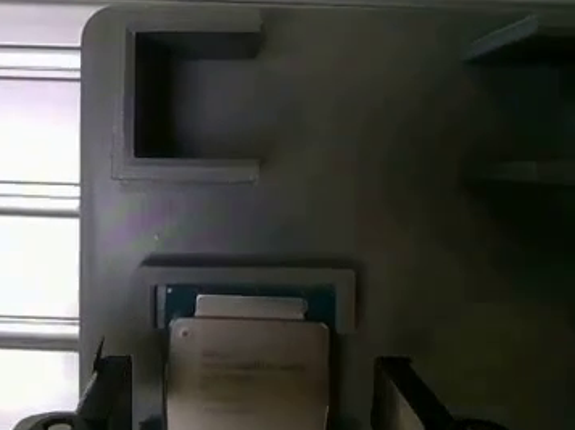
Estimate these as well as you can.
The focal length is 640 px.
the spot at (91, 237) distance to camera: 17.4 centimetres
range the spot at (517, 355) to the spot at (541, 318): 1.3 centimetres
d(the spot at (269, 292), the spot at (561, 111)): 9.6 centimetres
